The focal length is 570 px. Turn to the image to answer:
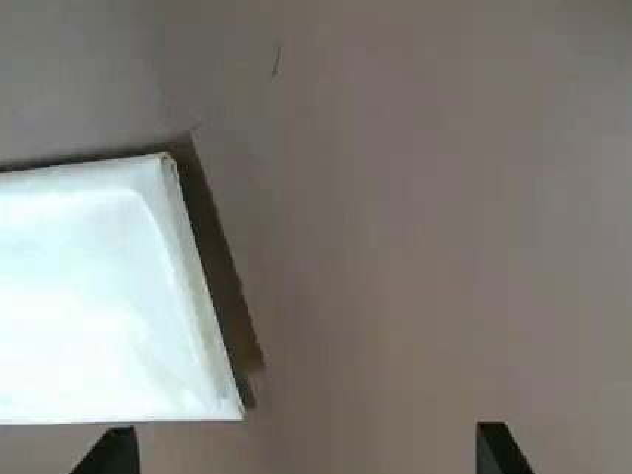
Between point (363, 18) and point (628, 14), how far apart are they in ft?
0.512

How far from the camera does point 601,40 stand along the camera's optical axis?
332 mm

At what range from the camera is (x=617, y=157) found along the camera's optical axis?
1.193 ft

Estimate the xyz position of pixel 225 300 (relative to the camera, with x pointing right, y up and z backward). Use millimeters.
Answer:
(-72, -51, -465)

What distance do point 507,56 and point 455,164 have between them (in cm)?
7.6

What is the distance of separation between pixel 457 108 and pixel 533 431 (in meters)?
0.294

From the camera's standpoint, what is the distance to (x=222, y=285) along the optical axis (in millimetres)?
459

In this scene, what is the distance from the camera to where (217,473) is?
0.563 meters

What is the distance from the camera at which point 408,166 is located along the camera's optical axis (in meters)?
0.387

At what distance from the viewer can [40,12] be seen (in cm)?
37.3

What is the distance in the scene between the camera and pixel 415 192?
396mm

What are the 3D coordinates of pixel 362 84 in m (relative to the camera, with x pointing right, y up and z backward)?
(0.030, 0.098, -0.365)

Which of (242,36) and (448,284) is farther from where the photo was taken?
(448,284)

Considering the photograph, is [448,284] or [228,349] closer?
[448,284]

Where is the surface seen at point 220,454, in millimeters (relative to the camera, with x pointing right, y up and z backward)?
(-90, -206, -549)

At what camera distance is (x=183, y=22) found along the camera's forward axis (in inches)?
14.29

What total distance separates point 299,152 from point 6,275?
268 millimetres

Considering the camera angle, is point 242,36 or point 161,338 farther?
point 161,338

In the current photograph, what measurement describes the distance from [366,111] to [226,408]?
283mm

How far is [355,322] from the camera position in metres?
0.456

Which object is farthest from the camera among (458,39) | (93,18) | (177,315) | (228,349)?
(228,349)

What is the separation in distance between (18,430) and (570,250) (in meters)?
0.534

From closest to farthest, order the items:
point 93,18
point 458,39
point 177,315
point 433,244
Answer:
point 458,39 → point 93,18 → point 433,244 → point 177,315
